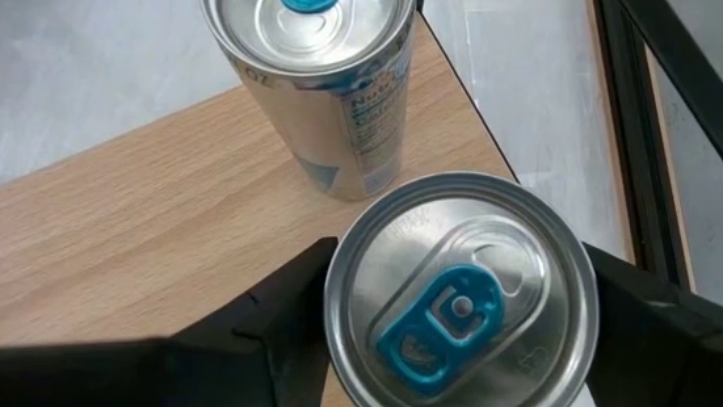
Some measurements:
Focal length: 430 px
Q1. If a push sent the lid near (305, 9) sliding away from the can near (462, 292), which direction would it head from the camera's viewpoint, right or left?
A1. left

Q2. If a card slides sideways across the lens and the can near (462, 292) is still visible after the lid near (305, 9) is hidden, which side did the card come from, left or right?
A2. left

